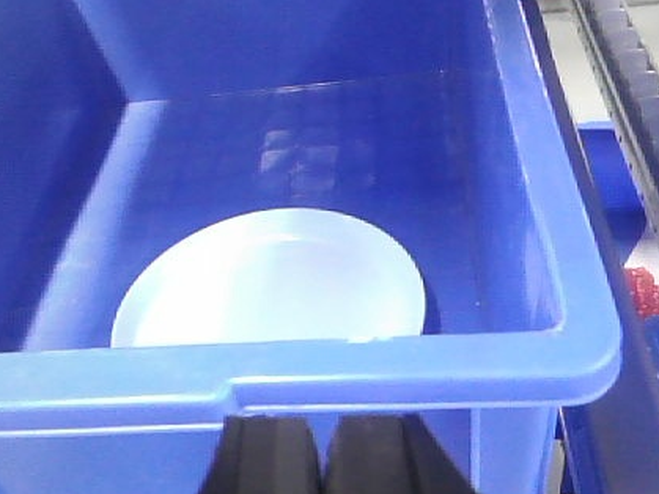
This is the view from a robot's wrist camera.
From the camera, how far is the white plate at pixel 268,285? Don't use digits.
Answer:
four hundred ninety-four millimetres
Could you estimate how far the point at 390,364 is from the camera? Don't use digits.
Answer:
two hundred thirty-nine millimetres
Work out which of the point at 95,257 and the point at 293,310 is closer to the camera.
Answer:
the point at 293,310
